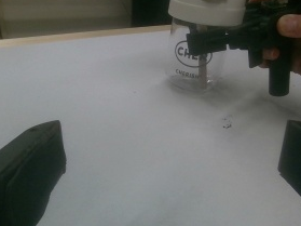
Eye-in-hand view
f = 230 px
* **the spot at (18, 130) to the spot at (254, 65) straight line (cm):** 25
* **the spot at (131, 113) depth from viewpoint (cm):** 25
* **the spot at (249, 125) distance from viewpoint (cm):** 26
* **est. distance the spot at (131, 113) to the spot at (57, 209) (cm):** 12
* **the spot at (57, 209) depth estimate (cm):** 15
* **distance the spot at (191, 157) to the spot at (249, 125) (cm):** 10
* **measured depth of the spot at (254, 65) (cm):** 27
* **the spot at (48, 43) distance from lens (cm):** 38
